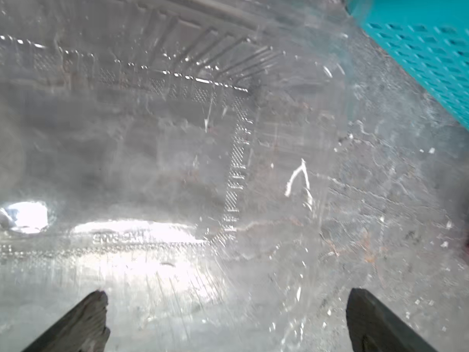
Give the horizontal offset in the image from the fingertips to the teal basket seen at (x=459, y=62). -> 125 mm right
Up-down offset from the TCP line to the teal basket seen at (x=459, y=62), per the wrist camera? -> 71 mm up
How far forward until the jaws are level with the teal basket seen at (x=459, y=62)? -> ~85 mm
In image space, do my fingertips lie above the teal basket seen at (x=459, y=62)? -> no
